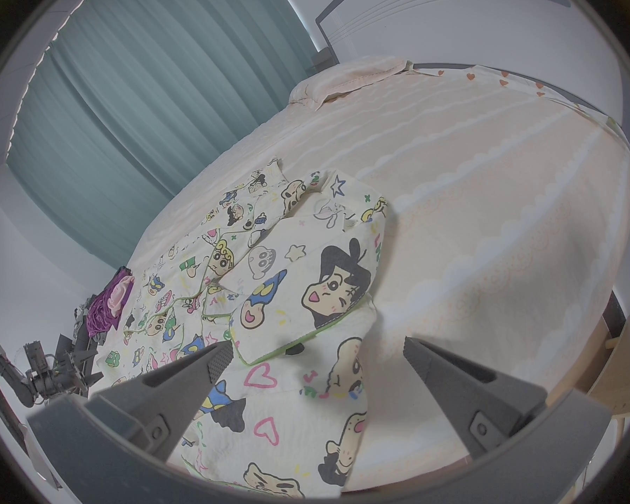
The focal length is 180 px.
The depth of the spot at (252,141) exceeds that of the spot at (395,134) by 0.506 meters.
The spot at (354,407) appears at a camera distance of 0.079 meters.
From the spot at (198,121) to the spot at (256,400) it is 1.756 meters.
